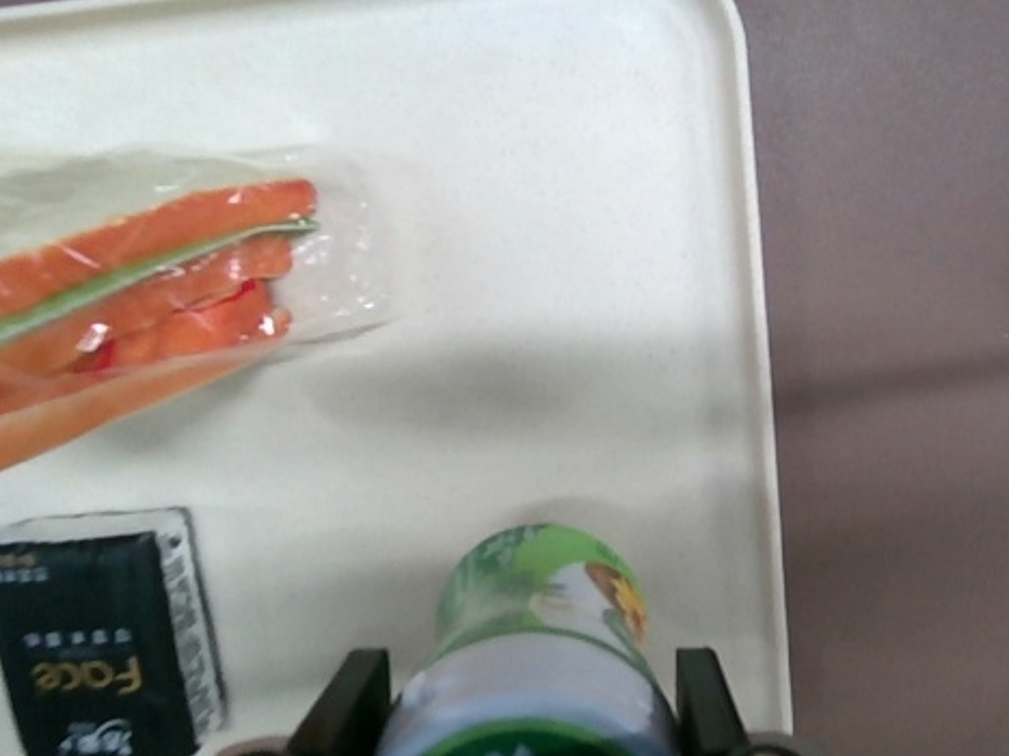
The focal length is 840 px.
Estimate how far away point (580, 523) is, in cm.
25.7
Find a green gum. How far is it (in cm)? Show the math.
Position in the image: (530, 707)
Edge pixels: (392, 717), (673, 717)
Size in pixels = 673 - 392 = 281 px
True size ≈ 4.4 cm
Depth = focal length · true size / size in pixels = 840 · 4.4 / 281 = 13.2 cm
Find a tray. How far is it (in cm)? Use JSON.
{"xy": [603, 201], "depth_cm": 23.8}
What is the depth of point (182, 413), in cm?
25.3
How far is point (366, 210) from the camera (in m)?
0.240
